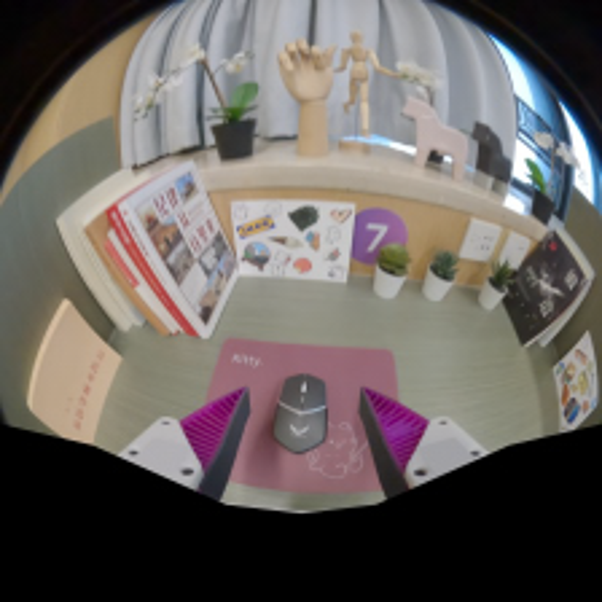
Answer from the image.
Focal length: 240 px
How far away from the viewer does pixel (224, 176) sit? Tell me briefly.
33.7 cm.
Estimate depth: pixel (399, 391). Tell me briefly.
Its depth is about 29.3 cm.
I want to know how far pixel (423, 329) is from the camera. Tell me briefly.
It's about 36.6 cm away.
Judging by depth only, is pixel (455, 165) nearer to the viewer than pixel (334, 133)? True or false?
True
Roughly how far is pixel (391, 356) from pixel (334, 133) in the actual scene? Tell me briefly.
roughly 58.1 cm
